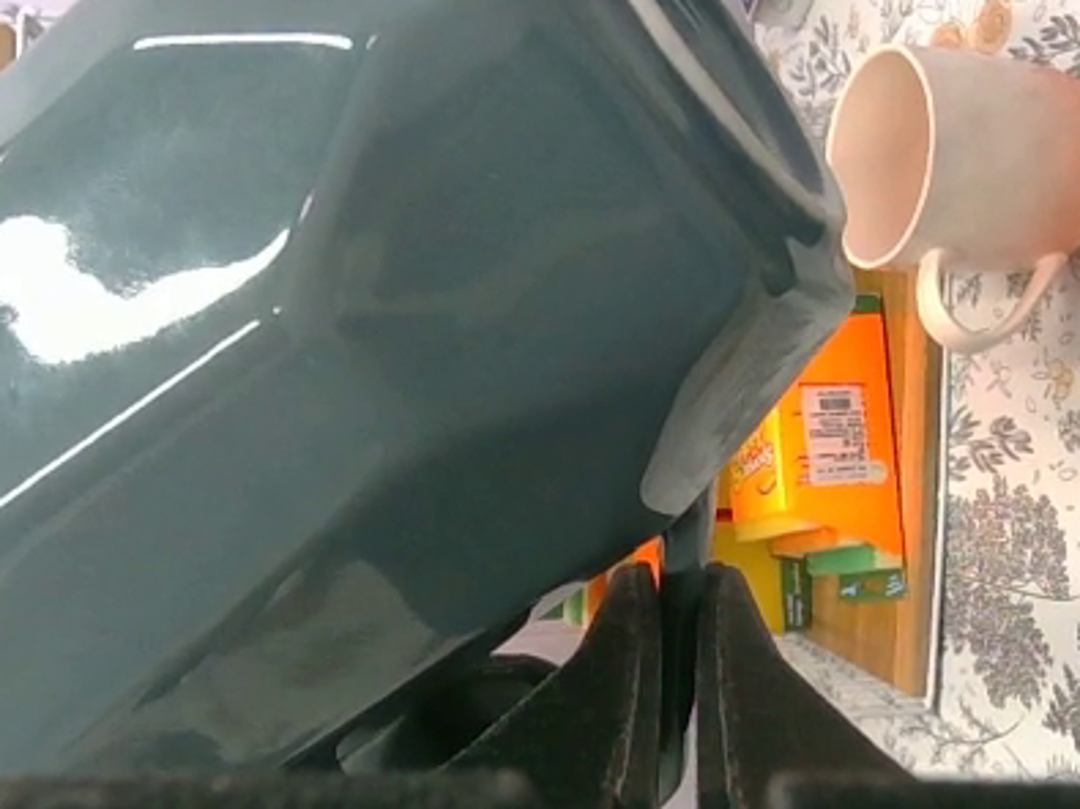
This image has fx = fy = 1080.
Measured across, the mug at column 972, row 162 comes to 0.114 m.
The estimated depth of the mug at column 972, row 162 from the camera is 0.395 m.
